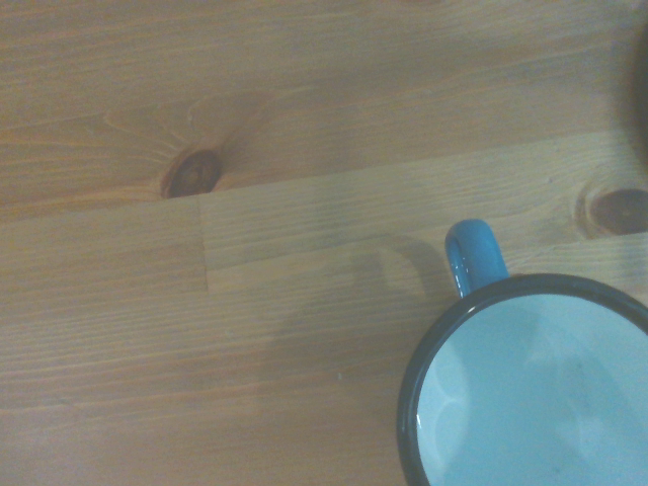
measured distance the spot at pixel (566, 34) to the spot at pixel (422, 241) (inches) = 4
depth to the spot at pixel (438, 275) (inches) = 11
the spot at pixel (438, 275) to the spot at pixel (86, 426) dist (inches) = 7
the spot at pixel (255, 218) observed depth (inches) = 11
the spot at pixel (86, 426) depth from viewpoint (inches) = 11
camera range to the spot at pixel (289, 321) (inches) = 11
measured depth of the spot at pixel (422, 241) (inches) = 11
